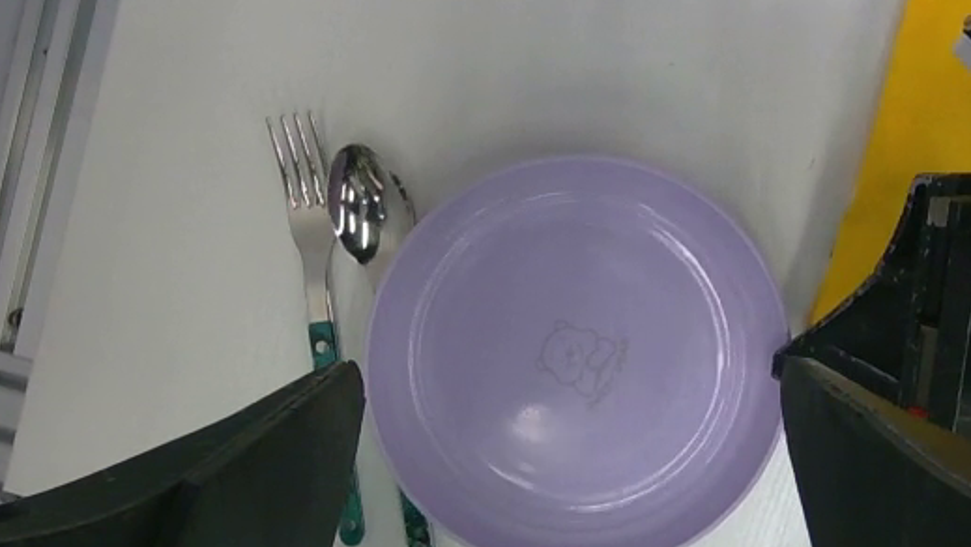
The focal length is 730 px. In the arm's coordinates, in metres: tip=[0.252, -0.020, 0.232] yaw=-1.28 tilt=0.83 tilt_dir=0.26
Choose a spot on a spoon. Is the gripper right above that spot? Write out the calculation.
Spoon: pixel (371, 206)
Where the gripper would land: (559, 306)
Error right in the image ≈ -0.092 m
Error up in the image ≈ 0.049 m
Image right, in the arm's axes = (cos(yaw), sin(yaw)) = (cos(-1.28), sin(-1.28)) = (0.287, -0.958)
Image up, in the arm's axes = (-sin(yaw), cos(yaw)) = (0.958, 0.287)
Move = error right × image right + error up × image up = -0.092 × (0.287, -0.958) + 0.049 × (0.958, 0.287) = (0.021, 0.102) m
New position = tip + move = (0.252, -0.020) + (0.021, 0.102) = (0.273, 0.082) m
Length of the move = √(0.021² + 0.102²) = 0.104 m
Lined up (within 0.02 m)? 0.104 ≥ 0.02, so no
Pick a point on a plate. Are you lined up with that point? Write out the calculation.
Plate: pixel (579, 328)
Where the gripper would land: (559, 306)
Error right in the image ≈ 0.009 m
Error up in the image ≈ -0.011 m
Image right, in the arm's axes = (cos(yaw), sin(yaw)) = (cos(-1.28), sin(-1.28)) = (0.287, -0.958)
Image up, in the arm's axes = (-sin(yaw), cos(yaw)) = (0.958, 0.287)
Move = error right × image right + error up × image up = 0.009 × (0.287, -0.958) + (-0.011) × (0.958, 0.287) = (-0.008, -0.012) m
New position = tip + move = (0.252, -0.020) + (-0.008, -0.012) = (0.244, -0.032) m
Length of the move = √((-0.008)² + (-0.012)²) = 0.014 m
Lined up (within 0.02 m)? 0.014 < 0.02, so yes
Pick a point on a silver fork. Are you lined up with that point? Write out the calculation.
Silver fork: pixel (300, 152)
Where the gripper would land: (559, 306)
Error right in the image ≈ -0.128 m
Error up in the image ≈ 0.077 m
Image right, in the arm's axes = (cos(yaw), sin(yaw)) = (cos(-1.28), sin(-1.28)) = (0.287, -0.958)
Image up, in the arm's axes = (-sin(yaw), cos(yaw)) = (0.958, 0.287)
Move = error right × image right + error up × image up = -0.128 × (0.287, -0.958) + 0.077 × (0.958, 0.287) = (0.037, 0.145) m
New position = tip + move = (0.252, -0.020) + (0.037, 0.145) = (0.289, 0.125) m
Length of the move = √(0.037² + 0.145²) = 0.150 m
Lined up (within 0.02 m)? 0.150 ≥ 0.02, so no
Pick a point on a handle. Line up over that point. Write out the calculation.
Handle: pixel (324, 349)
Where the gripper would land: (559, 306)
Error right in the image ≈ -0.117 m
Error up in the image ≈ -0.020 m
Image right, in the arm's axes = (cos(yaw), sin(yaw)) = (cos(-1.28), sin(-1.28)) = (0.287, -0.958)
Image up, in the arm's axes = (-sin(yaw), cos(yaw)) = (0.958, 0.287)
Move = error right × image right + error up × image up = -0.117 × (0.287, -0.958) + (-0.020) × (0.958, 0.287) = (-0.053, 0.106) m
New position = tip + move = (0.252, -0.020) + (-0.053, 0.106) = (0.199, 0.086) m
Length of the move = √((-0.053)² + 0.106²) = 0.119 m
Lined up already (within 0.02 m)? 0.119 ≥ 0.02, so no
